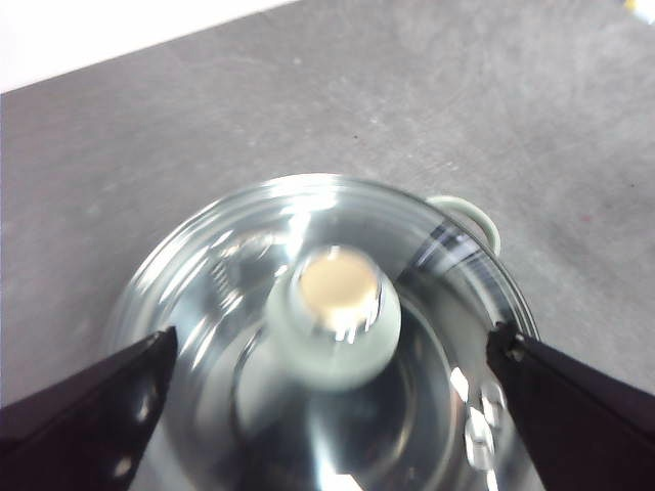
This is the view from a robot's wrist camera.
Depth to the spot at [350, 344], please. (in millimeters) About 228mm.
Camera distance of the spot at [251, 426] in millimeters? The spot at [251, 426] sits about 348mm away.
What's the distance from my viewpoint to the spot at [264, 218] in millimeters? About 319mm from the camera.
What's the camera's distance to the spot at [304, 137] in millimeters? Approximately 554mm.
Could you estimate how much farther the spot at [594, 51] is from the camera than the spot at [607, 279] in millimeters? It's 238mm deeper.
From this vantage point, how far off is the spot at [510, 445] in millimeters? I'd estimate 255mm.
Checking: how far is the spot at [251, 426] from the spot at [304, 137] in millimeters? About 336mm, straight-line.
